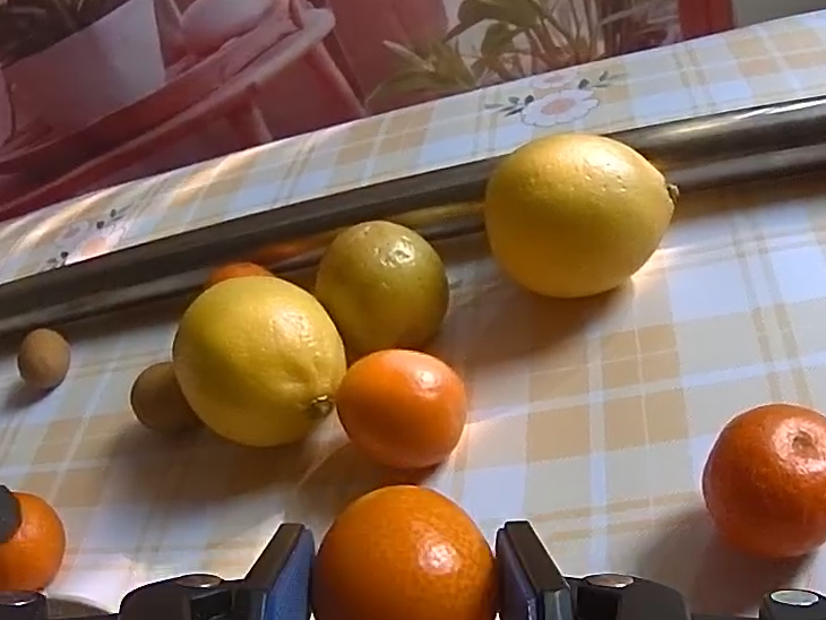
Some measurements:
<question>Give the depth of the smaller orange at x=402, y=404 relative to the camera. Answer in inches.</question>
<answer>Approximately 9.8 inches.</answer>
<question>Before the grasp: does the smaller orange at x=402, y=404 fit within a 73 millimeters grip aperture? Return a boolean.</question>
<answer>True</answer>
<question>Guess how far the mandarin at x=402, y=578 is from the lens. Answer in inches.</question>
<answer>Approximately 5.0 inches.</answer>
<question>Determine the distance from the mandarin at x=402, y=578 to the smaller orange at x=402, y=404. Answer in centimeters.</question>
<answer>Approximately 12.3 centimeters.</answer>
